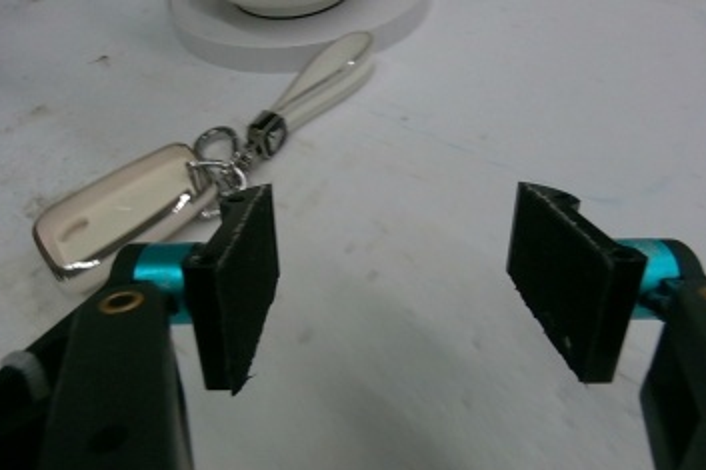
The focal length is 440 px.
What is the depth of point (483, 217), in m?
0.170
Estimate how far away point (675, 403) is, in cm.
7.1
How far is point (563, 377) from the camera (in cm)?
13.2
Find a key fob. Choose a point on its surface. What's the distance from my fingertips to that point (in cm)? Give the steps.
Where the fingertips would meet: at (393, 264), depth: about 11.2 cm
Key fob: at (131, 209), depth: about 16.8 cm
Forward = object depth - fingertip depth = 16.8 - 11.2 = 5.6 cm
Right of the fingertips: about -9.7 cm
Down from the fingertips: about -1.8 cm
Distance = sqrt(forward^2 + right^2 + down^2) = sqrt(5.6^2 + (-9.7)^2 + (-1.8)^2) = 11.3 cm
